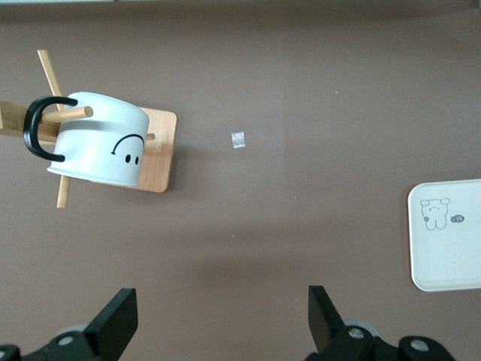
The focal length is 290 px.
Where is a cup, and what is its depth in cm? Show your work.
Location: (99, 148)
Endpoints: (76, 177), (92, 93)
Apparent size = sqrt((92 - 76)^2 + (177 - 93)^2) = 86 px
Physical size ≈ 8.2 cm
Distance = focal length * physical size / apparent size = 290 * 8.2 / 86 = 27.7 cm
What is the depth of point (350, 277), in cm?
59.0
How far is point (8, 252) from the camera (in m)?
0.587
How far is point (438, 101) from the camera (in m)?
0.576
